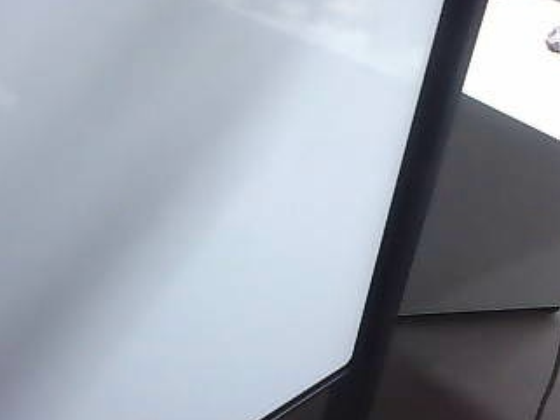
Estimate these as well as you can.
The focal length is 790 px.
Estimate how far point (450, 305) lies from point (407, 265) in the physical scene. 123.7 centimetres
I'd like the distance from the camera to point (407, 265). 68.2 centimetres
Which of point (325, 270) and point (487, 372) is at the front, depth-wise? point (325, 270)
At what distance from the camera does point (450, 305) appear? 187.0 centimetres
What is the depth value of point (492, 199)? 170.2 centimetres
How far does point (7, 229) lie from the point of view of this shot? 36.9 centimetres
Taking depth into account, what's the distance between point (325, 270) and point (140, 269)? 19.3 centimetres
For this image, is point (140, 269) less than 81 centimetres away from the camera? yes
